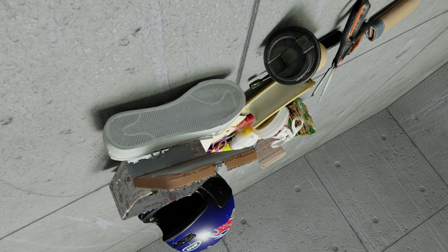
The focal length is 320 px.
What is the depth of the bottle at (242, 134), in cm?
89.4
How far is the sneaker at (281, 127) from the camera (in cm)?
82.1
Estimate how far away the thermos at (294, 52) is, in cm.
54.9
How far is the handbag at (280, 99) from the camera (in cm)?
74.3
